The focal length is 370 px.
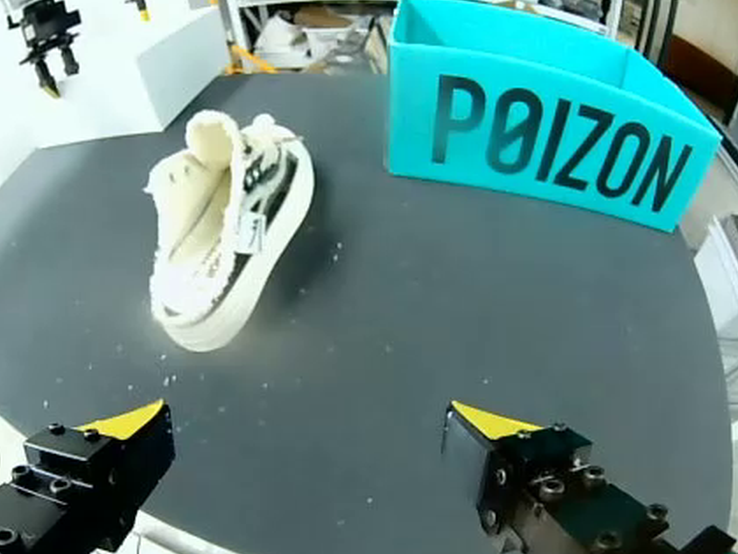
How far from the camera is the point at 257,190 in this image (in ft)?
0.971

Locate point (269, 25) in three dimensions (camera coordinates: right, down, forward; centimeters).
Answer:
(-60.7, -173.3, 205.7)

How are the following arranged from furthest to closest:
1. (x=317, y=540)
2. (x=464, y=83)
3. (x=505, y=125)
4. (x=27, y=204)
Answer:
(x=27, y=204) > (x=505, y=125) > (x=464, y=83) > (x=317, y=540)

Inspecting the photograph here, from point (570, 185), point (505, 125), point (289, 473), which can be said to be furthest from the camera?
point (570, 185)

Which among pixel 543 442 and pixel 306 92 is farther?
pixel 306 92

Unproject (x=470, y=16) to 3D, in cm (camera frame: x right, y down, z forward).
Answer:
(17.4, -39.5, 45.6)

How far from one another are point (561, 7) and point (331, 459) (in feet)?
7.843

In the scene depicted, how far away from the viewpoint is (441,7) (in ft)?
1.497

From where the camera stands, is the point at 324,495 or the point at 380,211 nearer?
the point at 324,495

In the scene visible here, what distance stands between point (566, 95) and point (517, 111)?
0.055 m

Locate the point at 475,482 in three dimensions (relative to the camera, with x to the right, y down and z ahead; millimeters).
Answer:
(31, 55, 87)

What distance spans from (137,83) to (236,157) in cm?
36.6

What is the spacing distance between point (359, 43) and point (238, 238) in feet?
5.848

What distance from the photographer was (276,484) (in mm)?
219

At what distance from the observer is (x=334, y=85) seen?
1.843ft

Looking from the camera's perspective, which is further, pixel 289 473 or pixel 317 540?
pixel 289 473

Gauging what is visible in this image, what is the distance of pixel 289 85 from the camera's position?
1.866 ft

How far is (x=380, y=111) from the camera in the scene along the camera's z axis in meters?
0.501

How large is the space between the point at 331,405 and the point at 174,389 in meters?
0.125

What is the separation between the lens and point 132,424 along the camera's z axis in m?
0.080

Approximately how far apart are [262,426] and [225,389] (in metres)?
0.042

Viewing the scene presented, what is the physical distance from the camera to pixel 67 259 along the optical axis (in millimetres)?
334

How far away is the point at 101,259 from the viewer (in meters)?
0.333
